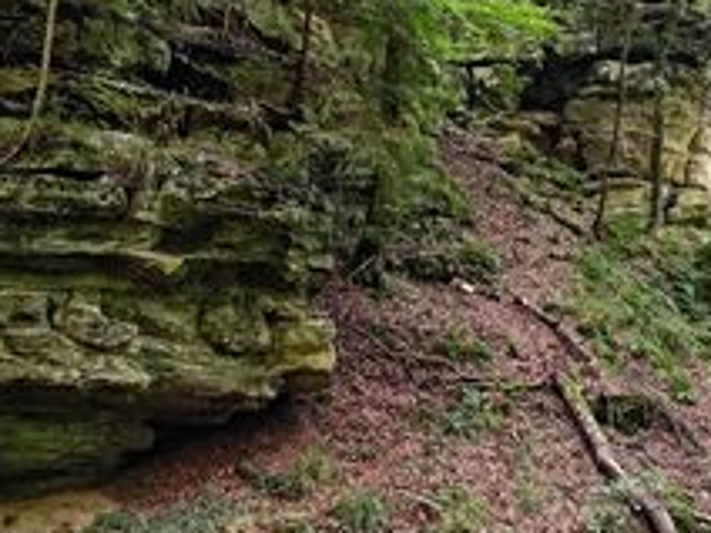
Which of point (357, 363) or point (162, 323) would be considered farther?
point (357, 363)

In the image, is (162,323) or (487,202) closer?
(162,323)

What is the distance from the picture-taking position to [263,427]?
8299mm

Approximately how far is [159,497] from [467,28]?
22.1ft

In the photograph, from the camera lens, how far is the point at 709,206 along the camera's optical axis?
16078 millimetres

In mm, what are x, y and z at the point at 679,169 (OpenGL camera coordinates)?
(6269, 1872, -16094)

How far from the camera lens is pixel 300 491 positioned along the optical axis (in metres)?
7.62

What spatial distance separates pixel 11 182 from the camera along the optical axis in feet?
23.5

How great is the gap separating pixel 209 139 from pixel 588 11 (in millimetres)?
10460

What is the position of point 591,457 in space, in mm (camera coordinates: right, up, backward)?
(2581, -2046, -9368)

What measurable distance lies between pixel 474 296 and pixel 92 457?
16.8 ft

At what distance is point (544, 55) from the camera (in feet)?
53.8

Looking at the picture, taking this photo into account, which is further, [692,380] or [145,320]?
[692,380]

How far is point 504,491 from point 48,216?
4514mm

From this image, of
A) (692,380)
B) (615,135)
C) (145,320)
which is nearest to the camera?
(145,320)

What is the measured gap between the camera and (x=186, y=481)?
25.6 feet

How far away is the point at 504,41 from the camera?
1523cm

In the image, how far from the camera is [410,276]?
36.2ft

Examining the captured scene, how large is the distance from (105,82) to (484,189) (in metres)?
7.83

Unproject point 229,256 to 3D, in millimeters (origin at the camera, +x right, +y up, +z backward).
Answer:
(-945, 114, -7745)

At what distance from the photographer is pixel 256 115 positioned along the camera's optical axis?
8.43m

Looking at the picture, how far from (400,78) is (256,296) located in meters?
3.24

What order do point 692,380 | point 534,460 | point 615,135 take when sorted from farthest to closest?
1. point 615,135
2. point 692,380
3. point 534,460
